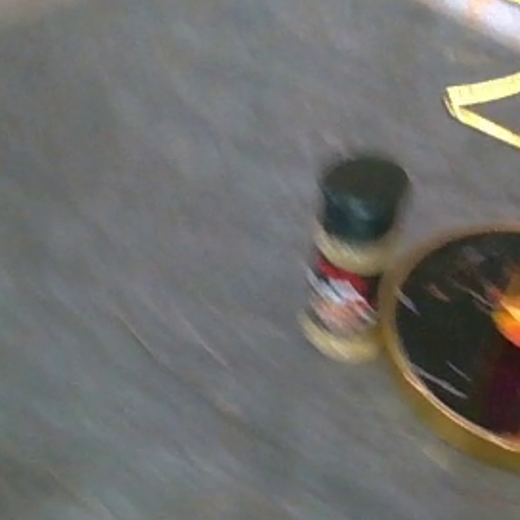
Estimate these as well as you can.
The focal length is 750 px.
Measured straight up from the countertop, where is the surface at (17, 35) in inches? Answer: 0.0
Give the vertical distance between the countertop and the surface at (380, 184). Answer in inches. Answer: 4.1
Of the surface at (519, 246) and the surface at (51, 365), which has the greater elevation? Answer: surface at (519, 246)
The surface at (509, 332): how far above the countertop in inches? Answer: 0.9
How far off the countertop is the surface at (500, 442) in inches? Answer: 0.8
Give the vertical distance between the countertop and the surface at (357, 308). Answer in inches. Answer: 1.5
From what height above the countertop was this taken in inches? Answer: 12.2
